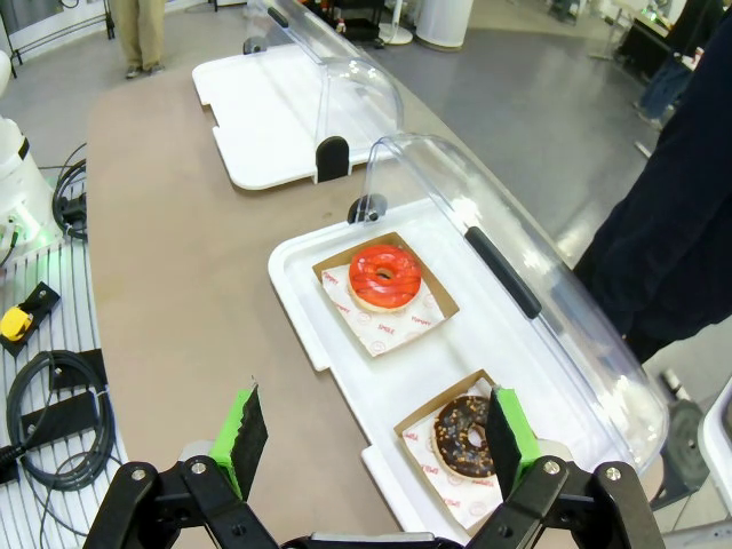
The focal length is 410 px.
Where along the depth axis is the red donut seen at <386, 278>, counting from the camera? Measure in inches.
19.9 inches
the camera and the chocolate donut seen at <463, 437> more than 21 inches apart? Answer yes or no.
no
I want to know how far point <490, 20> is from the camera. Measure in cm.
374.2 centimetres
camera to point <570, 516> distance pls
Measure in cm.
8.3 centimetres
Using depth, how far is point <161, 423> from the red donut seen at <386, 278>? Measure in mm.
317 millimetres
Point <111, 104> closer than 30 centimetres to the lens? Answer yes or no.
no
